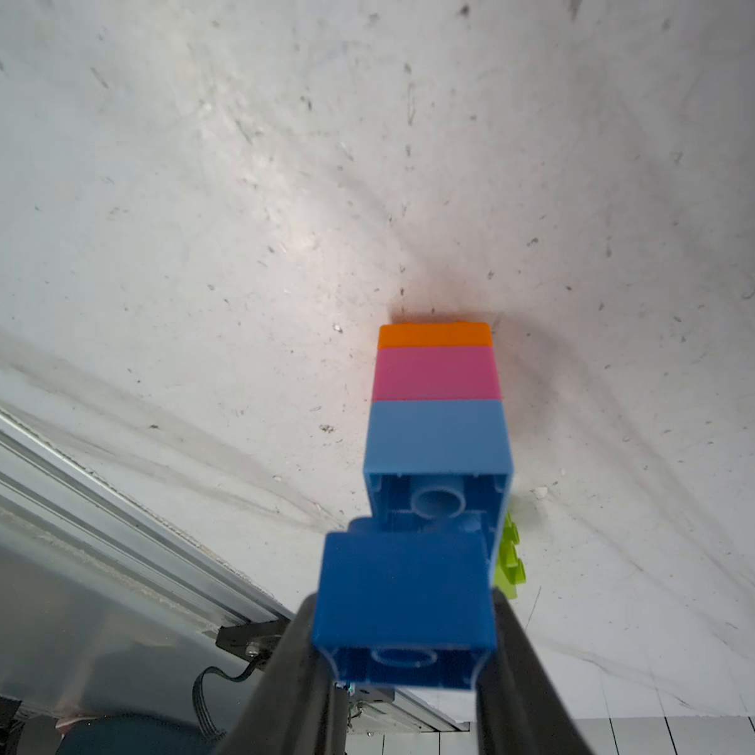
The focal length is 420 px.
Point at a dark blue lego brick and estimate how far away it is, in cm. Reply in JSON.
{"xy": [402, 627], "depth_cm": 7.2}
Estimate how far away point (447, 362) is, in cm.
11.4
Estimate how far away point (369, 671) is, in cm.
7.9
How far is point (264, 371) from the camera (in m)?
0.161
